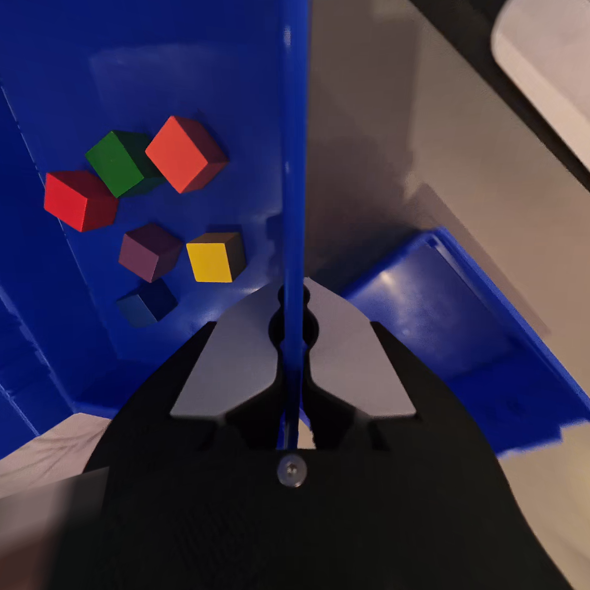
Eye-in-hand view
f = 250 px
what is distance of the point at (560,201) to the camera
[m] I'd say 0.24 m.
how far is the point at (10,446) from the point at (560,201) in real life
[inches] Just about 19 in.
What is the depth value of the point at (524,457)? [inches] About 13 in from the camera.
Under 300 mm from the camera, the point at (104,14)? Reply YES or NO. YES
